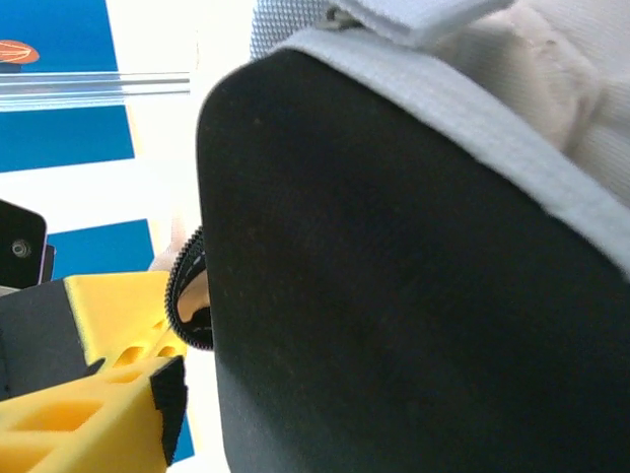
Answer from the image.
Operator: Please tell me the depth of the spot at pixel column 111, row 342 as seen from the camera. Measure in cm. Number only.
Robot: 13.2
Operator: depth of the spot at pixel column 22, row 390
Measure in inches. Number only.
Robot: 5.2
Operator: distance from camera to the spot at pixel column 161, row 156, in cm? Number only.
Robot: 70.0
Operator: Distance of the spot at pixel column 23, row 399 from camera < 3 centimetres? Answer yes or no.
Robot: No
